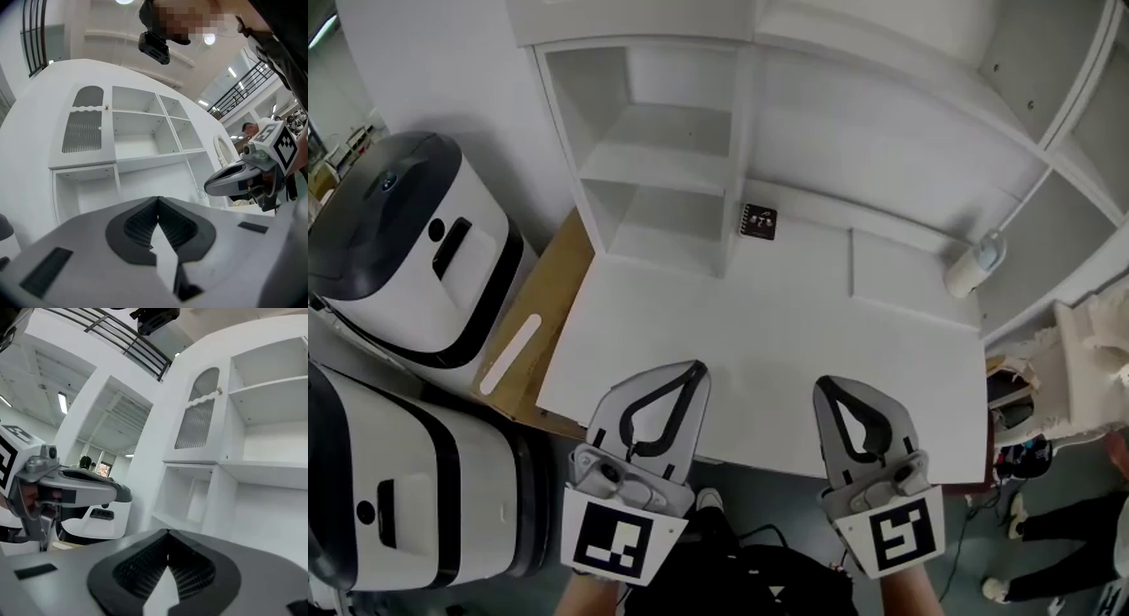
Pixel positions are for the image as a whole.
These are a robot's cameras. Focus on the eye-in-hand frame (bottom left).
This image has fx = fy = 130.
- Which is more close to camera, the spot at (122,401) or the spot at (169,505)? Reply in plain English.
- Pretty sure it's the spot at (169,505).
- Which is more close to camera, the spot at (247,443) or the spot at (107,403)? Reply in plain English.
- Pretty sure it's the spot at (247,443).
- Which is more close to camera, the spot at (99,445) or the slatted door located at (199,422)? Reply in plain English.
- Pretty sure it's the slatted door located at (199,422).
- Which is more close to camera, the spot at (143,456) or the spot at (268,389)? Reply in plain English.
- Pretty sure it's the spot at (268,389).
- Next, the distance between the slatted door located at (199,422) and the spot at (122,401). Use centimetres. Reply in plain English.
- That's roughly 227.7 cm.
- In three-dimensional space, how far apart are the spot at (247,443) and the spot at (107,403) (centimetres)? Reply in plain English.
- Roughly 273.4 cm in a straight line.
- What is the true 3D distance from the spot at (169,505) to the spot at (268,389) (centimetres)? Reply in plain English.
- Around 67.7 cm.
